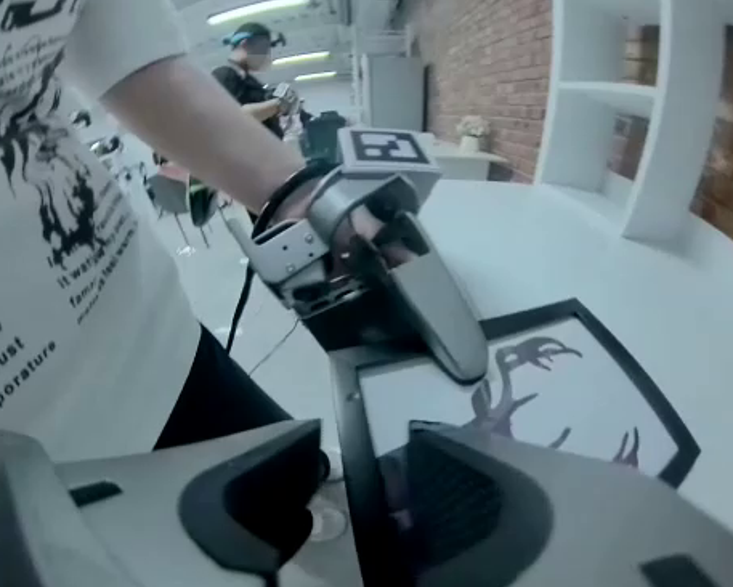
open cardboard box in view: nope
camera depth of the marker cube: 149 millimetres
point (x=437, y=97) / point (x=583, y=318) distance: 2395 millimetres
